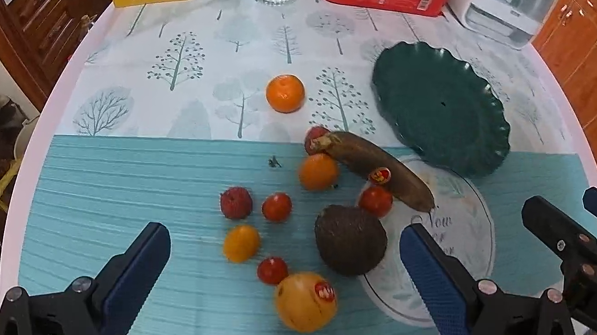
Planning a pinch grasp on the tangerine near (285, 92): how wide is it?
Approximately 47 mm.
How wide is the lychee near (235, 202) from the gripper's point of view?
Approximately 31 mm.
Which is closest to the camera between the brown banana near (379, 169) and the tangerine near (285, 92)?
The brown banana.
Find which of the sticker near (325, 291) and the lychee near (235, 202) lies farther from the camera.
The lychee.
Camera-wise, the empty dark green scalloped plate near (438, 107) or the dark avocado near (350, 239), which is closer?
The dark avocado.
